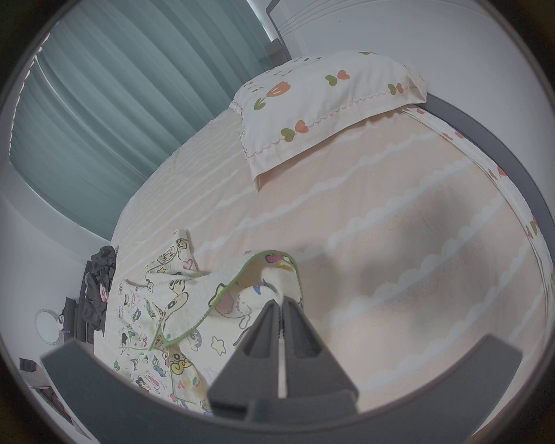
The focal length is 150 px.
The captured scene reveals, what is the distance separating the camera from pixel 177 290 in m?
0.175

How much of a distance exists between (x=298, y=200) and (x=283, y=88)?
8.16 inches

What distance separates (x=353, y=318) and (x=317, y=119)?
27.5 centimetres

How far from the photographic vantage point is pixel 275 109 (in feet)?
0.699

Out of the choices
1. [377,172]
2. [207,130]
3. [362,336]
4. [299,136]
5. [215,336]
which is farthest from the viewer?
[207,130]

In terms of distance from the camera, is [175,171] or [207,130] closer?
[175,171]

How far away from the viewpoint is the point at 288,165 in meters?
0.251

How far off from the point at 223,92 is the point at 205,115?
0.806ft

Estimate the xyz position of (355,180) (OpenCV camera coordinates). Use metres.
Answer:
(0.106, -0.055, 0.183)

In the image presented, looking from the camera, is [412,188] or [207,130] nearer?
[412,188]

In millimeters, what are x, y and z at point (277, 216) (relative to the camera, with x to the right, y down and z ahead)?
(1, -8, 210)

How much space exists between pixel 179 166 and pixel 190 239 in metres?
0.520

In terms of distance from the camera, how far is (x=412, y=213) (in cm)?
13.4

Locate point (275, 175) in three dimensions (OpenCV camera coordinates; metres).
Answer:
(-0.003, -0.080, 0.252)

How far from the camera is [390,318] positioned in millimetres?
102

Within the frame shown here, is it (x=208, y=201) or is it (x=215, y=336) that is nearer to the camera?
(x=215, y=336)

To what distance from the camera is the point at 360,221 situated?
0.158 metres

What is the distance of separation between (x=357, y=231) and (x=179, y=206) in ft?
1.433

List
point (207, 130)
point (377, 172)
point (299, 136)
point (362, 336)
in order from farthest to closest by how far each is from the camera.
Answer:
1. point (207, 130)
2. point (299, 136)
3. point (377, 172)
4. point (362, 336)

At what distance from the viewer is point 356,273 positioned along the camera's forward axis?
0.135 meters

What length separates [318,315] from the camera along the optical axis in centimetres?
13.2

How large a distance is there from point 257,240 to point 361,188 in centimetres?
15.6

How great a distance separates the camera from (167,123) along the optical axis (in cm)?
94.6
